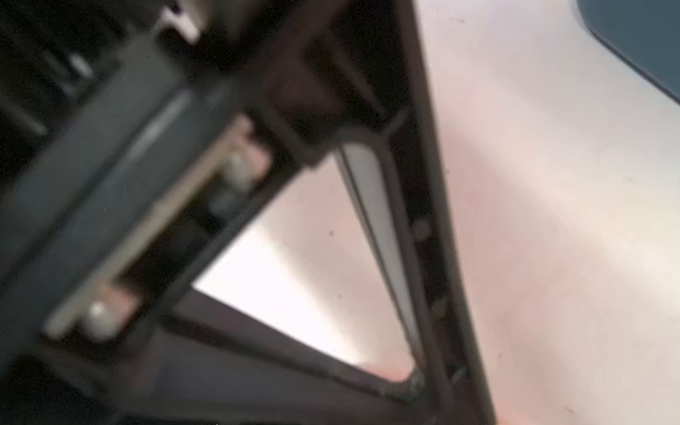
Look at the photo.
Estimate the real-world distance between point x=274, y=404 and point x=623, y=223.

Looks like 0.179 metres.

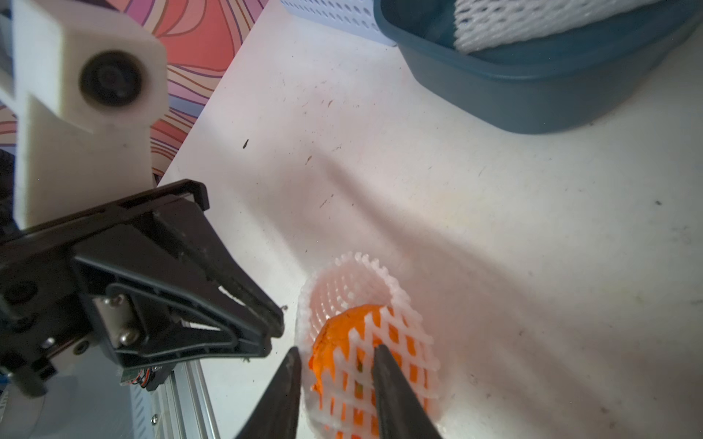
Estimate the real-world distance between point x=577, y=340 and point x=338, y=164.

Looks like 0.194 metres.

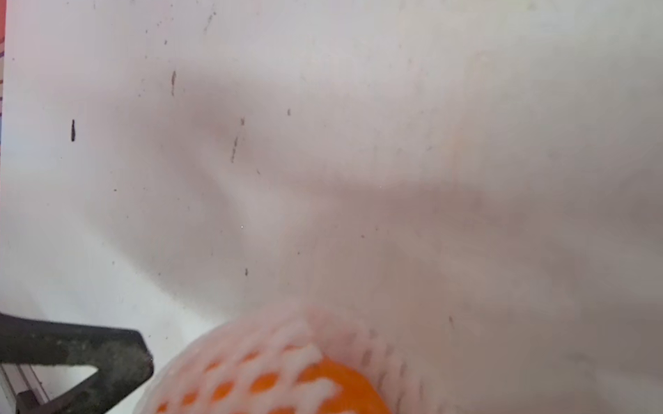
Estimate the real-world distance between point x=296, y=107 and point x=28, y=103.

Looks like 0.318 metres.

